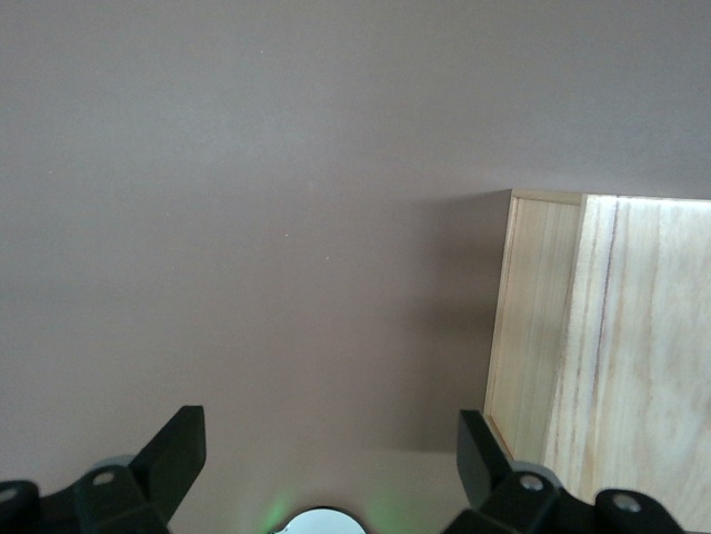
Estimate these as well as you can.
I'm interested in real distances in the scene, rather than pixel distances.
The spot at pixel [101, 450] lies at a distance from the spot at pixel [1, 171] of about 44.8 centimeters.
The range from the camera to the spot at pixel [1, 171] is 60.7 centimeters.
Relative to the camera, the spot at pixel [66, 408] sits at a depth of 67.9 centimeters.
From the camera's viewpoint, the farther of the spot at pixel [104, 186] and the spot at pixel [610, 375] is the spot at pixel [104, 186].
Going straight from the spot at pixel [104, 186] to the spot at pixel [484, 383] covers 62.6 centimeters.
The distance between the camera and the spot at pixel [101, 450] comes out to 69.3 centimeters.
The spot at pixel [484, 383] lies at roughly 65.2 centimeters from the camera.
In camera coordinates, the spot at pixel [257, 450] has a depth of 68.6 centimeters.
